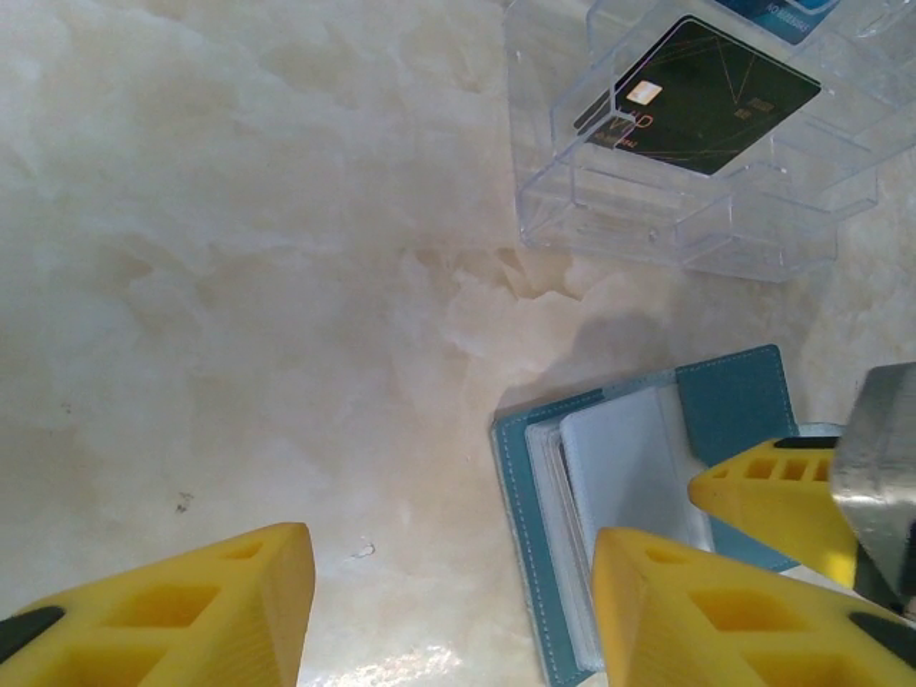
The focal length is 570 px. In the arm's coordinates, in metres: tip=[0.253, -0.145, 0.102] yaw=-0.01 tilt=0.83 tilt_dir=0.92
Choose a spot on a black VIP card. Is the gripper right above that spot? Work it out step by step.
Black VIP card: pixel (704, 93)
Where the gripper would land: (287, 507)
Gap right in the picture: about 0.126 m
Gap up in the picture: about 0.145 m
Picture right, in the arm's axes = (cos(yaw), sin(yaw)) = (cos(-0.01), sin(-0.01)) = (1.000, -0.010)
Picture up, in the arm's axes = (-sin(yaw), cos(yaw)) = (0.010, 1.000)
Move = gap right * picture right + gap up * picture up = 0.126 * (1.000, -0.010) + 0.145 * (0.010, 1.000) = (0.127, 0.144) m
Goal = tip + move = (0.253, -0.145) + (0.127, 0.144) = (0.380, -0.001) m
Length of the move = sqrt(0.127^2 + 0.144^2) = 0.192 m
Lined up (within 0.02 m)? 0.192 >= 0.02, so no
